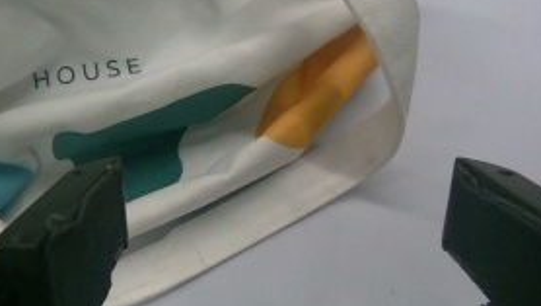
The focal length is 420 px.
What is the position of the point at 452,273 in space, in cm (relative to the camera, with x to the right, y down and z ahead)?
(7.5, 5.0, 17.9)

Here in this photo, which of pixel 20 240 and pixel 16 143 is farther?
pixel 16 143

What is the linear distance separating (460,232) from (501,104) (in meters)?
0.165

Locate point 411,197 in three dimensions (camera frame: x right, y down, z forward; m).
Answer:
(0.065, 0.021, 0.200)

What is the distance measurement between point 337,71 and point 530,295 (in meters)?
0.140

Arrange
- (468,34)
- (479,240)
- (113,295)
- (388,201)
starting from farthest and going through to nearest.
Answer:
(468,34), (388,201), (113,295), (479,240)

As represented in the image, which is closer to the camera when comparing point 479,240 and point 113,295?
point 479,240

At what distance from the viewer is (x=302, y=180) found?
0.653 feet

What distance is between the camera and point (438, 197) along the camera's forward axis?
0.199 meters

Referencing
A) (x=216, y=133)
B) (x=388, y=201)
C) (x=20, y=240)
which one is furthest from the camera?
(x=216, y=133)

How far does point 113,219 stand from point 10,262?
27mm

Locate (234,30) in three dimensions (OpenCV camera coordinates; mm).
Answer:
(-19, -63, 218)

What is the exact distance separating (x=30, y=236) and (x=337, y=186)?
0.148 metres

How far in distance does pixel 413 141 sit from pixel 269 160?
8.0 centimetres

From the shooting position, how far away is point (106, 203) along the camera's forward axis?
0.274 feet

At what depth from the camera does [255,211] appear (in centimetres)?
19.3

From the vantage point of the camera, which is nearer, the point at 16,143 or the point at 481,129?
the point at 16,143

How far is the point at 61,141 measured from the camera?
198 mm

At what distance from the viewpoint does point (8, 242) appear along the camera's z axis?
0.062 m

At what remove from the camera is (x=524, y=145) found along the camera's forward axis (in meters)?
0.212

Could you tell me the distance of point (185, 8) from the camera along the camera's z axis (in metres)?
0.217

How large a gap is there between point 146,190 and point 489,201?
0.502ft

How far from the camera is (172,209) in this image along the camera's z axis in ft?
0.605
